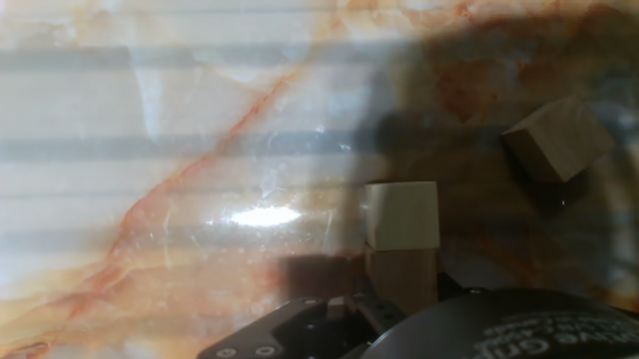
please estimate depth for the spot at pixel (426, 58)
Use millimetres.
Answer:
About 231 mm.
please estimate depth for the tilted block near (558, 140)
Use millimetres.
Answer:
About 202 mm.
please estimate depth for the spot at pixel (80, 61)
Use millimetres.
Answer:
About 226 mm.
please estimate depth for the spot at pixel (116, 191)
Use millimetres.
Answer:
About 226 mm.
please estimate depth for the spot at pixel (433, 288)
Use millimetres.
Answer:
About 186 mm.
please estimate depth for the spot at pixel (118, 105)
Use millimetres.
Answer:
About 226 mm.
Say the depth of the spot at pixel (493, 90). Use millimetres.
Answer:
About 232 mm.
